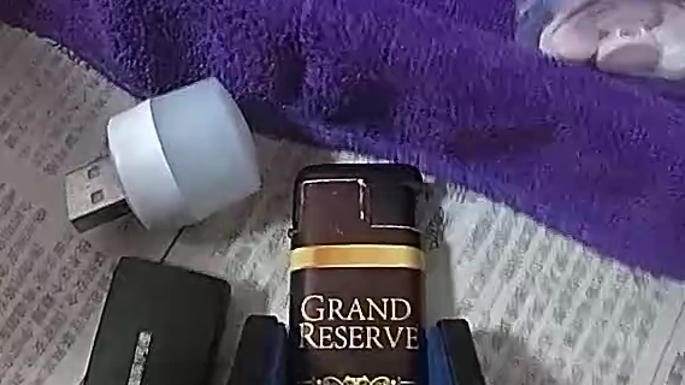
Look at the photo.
Estimate the width of the small USB light: is it below 10 mm? Reply YES or NO.
=> NO.
How must the black stick at (x=131, y=372) translate in the camera frame (left/right, up/down, forward/back) to arrive where the small USB light at (x=179, y=154) is?
=> Right: 8 mm, up: 36 mm and forward: 6 mm.
